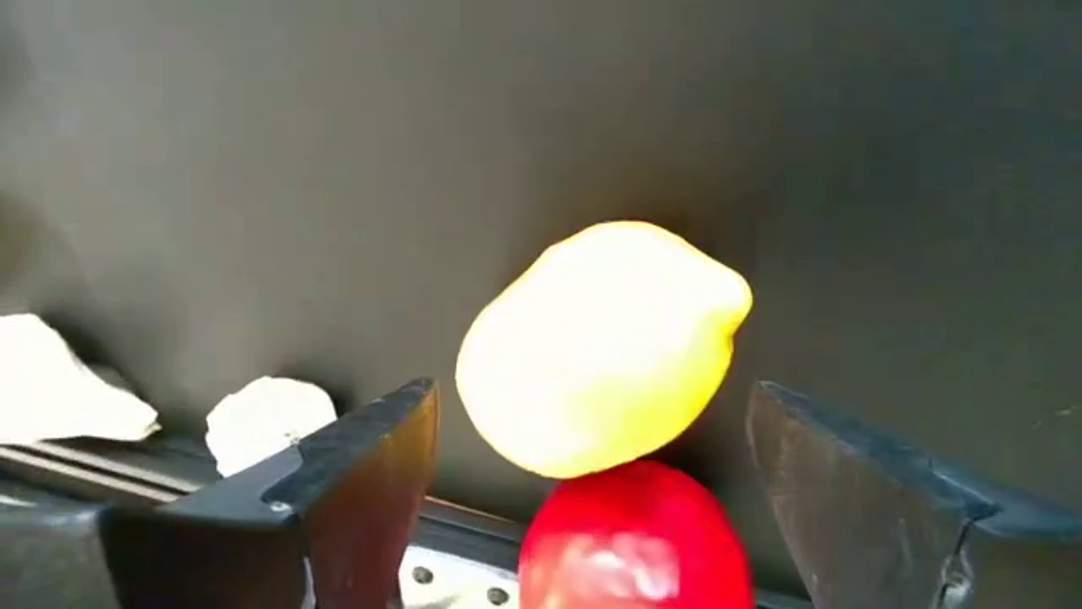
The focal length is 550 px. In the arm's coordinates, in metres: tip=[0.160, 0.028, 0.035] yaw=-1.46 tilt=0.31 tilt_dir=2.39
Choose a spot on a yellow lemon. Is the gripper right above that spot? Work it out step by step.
Yellow lemon: at (595, 354)
Where the gripper would land: (596, 405)
Offset right in the image ≈ -0.001 m
Offset up in the image ≈ 0.009 m
Image right, in the arm's axes = (cos(yaw), sin(yaw)) = (cos(-1.46), sin(-1.46)) = (0.111, -0.994)
Image up, in the arm's axes = (-sin(yaw), cos(yaw)) = (0.994, 0.111)
Move = offset right × image right + offset up × image up = -0.001 × (0.111, -0.994) + 0.009 × (0.994, 0.111) = (0.009, 0.002) m
New position = tip + move = (0.160, 0.028) + (0.009, 0.002) = (0.169, 0.030) m
Length of the move = √(0.009² + 0.002²) = 0.009 m
Lined up (within 0.02 m)? 0.009 < 0.02, so yes
